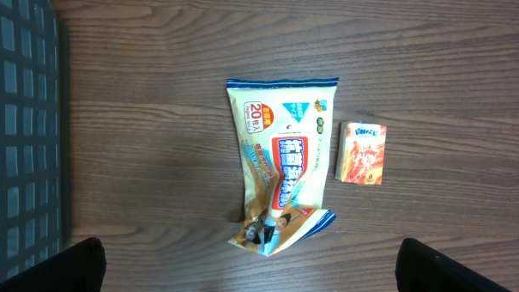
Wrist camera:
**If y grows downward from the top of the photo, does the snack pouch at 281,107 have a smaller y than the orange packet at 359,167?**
yes

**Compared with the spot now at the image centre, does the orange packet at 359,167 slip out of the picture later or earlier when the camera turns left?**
earlier

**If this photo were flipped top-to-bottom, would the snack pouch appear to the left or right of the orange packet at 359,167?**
left

